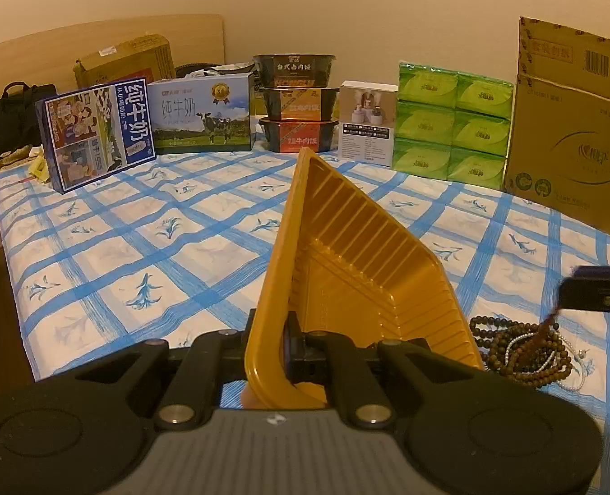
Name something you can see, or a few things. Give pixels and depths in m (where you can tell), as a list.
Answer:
- large cardboard box [578,130]
- blue-checked sheet [176,239]: 0.464 m
- yellow plastic tray [343,257]: 0.359 m
- white box [368,121]: 0.731 m

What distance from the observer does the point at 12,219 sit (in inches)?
19.98

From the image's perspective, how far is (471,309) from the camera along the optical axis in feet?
1.156

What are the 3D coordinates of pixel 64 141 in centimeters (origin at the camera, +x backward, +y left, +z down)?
(-57.6, 52.8, -23.3)

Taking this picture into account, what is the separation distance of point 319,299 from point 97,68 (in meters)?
1.366

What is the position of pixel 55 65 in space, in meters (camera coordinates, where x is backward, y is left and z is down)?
(-1.014, 1.088, -0.807)

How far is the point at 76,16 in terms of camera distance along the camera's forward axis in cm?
99.9

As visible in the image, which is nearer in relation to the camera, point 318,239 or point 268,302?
point 268,302

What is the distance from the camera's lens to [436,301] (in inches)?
13.01

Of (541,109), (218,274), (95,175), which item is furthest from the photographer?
(95,175)

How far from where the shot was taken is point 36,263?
38.8 cm

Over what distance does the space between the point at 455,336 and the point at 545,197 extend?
0.537m

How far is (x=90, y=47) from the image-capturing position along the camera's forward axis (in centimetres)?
110.9

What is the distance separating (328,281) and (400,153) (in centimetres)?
50.8

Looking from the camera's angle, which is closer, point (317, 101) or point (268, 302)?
point (268, 302)

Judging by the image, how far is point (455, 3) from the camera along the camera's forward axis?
3.127ft

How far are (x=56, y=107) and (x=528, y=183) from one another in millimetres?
1050

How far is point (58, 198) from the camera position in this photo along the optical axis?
1.933 feet
